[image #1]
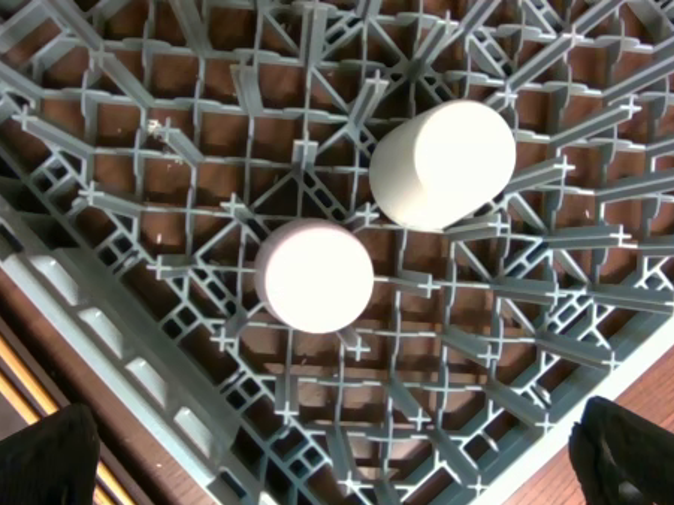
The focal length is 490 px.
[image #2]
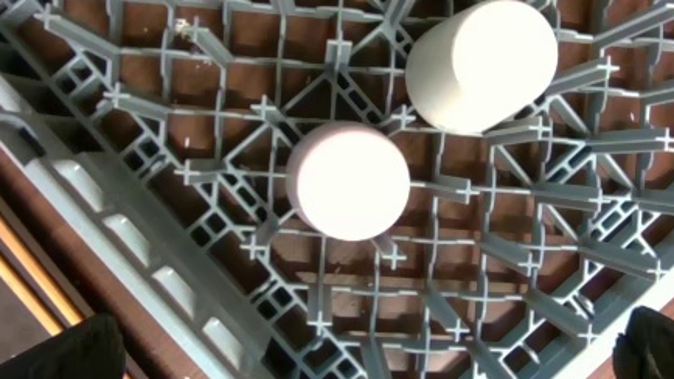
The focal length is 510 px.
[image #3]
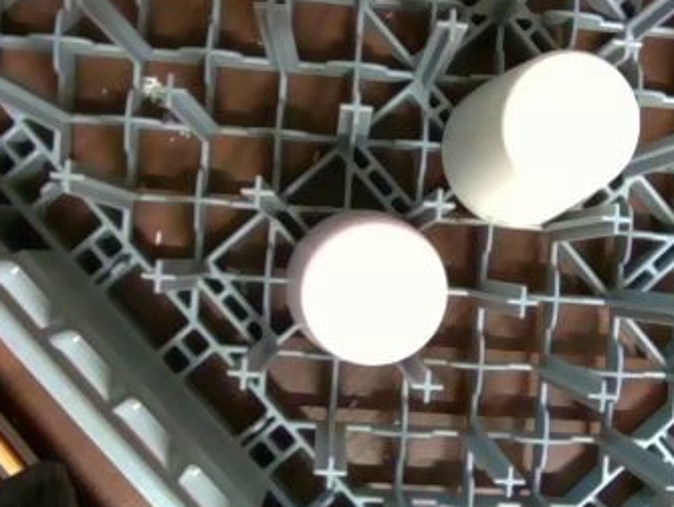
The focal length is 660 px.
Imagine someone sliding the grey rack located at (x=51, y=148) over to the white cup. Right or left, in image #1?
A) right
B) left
A) right

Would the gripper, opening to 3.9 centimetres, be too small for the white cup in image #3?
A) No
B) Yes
B) Yes

